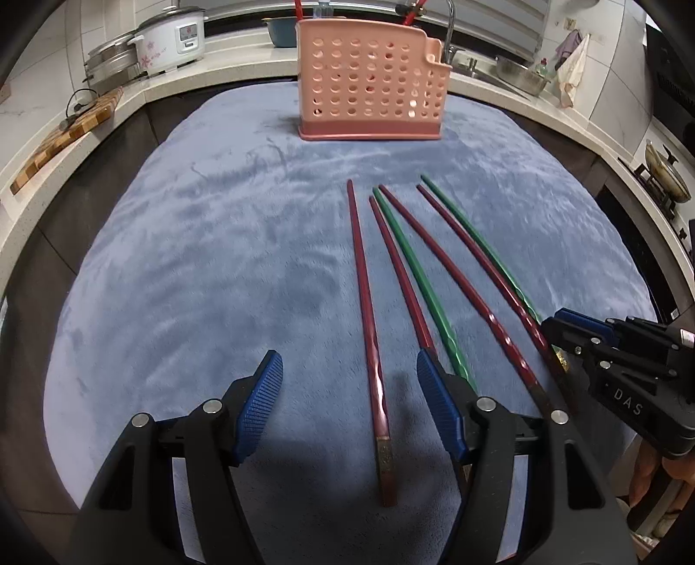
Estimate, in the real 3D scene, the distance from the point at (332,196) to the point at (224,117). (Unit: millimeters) roughly 282 mm
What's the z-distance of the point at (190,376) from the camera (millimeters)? roughly 128 mm
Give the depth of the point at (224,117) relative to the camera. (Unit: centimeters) roughly 32.9 cm
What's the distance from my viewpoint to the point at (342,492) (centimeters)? roughly 10.3 cm
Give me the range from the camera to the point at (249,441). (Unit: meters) roughly 0.073 m
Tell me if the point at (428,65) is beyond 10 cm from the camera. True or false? true
